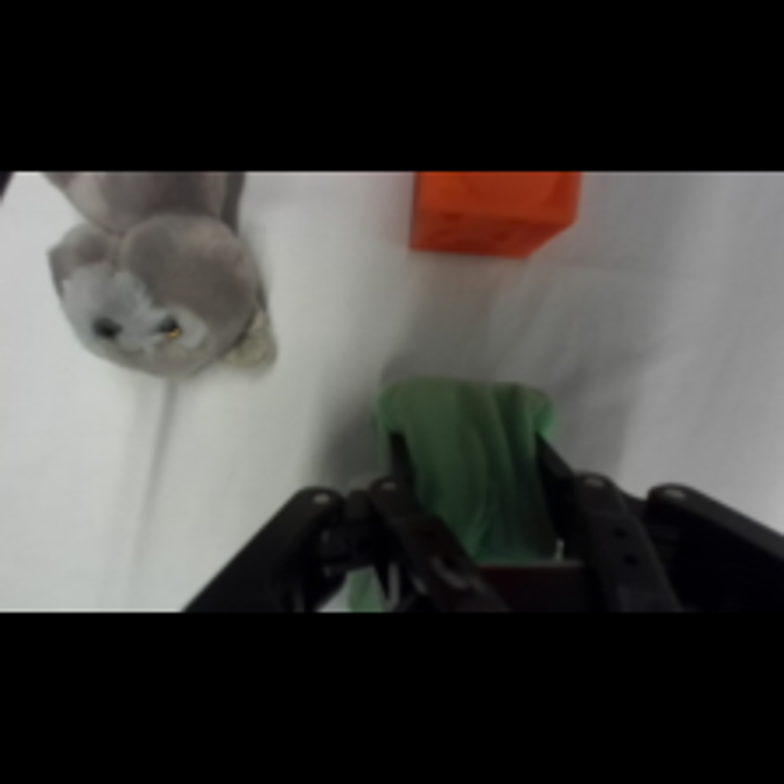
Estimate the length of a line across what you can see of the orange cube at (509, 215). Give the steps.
True size ≈ 5.7 cm
Endpoints: (414, 215), (575, 215)
Apparent size = 575 - 414 = 161 px
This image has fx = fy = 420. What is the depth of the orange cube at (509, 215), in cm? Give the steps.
Depth = focal length · true size / apparent size = 420 · 5.7 / 161 = 14.9 cm
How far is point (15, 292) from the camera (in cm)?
20.2
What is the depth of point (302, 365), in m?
0.205
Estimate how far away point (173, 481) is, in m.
0.211
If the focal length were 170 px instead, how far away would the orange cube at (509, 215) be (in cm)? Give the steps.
Depth = focal length · true size / apparent size = 170 · 5.7 / 161 = 6.0 cm
